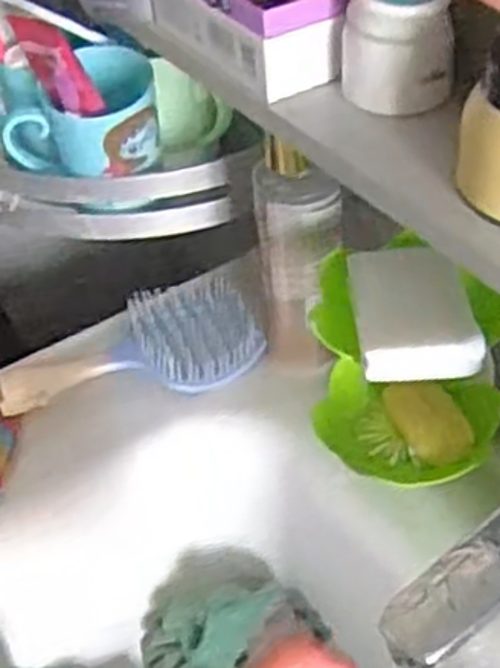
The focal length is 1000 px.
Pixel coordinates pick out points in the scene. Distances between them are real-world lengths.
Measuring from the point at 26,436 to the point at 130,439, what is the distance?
0.07 meters

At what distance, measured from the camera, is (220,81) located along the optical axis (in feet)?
1.75

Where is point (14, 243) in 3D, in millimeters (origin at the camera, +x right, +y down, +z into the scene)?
(-209, -83, 905)

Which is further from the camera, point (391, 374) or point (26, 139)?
point (26, 139)

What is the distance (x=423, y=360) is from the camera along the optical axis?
499mm

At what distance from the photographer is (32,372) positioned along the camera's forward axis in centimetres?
72.3

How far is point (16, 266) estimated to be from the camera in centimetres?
92.4

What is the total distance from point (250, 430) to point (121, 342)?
0.12 metres

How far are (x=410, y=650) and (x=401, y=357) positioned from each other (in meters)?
0.13

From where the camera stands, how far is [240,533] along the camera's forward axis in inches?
27.85

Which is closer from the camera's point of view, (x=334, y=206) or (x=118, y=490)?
(x=334, y=206)

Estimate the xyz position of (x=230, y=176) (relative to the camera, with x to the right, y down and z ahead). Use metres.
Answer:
(-0.014, -0.115, 0.723)

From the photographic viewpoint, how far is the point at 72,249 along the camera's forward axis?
3.033ft

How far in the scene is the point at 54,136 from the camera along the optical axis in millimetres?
730

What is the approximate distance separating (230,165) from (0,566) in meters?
0.31

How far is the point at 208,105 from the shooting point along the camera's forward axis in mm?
749

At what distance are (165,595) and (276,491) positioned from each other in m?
0.10

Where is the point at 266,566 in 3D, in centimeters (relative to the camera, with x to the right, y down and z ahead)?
(1.2, 15.5, 70.1)

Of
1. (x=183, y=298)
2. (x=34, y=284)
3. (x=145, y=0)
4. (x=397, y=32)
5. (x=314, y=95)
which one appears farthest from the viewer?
(x=34, y=284)

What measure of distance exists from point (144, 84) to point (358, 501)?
329 millimetres

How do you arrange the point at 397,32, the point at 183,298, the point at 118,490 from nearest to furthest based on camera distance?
the point at 397,32
the point at 118,490
the point at 183,298

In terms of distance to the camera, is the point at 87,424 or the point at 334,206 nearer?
the point at 334,206

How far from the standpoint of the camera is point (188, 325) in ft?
2.45
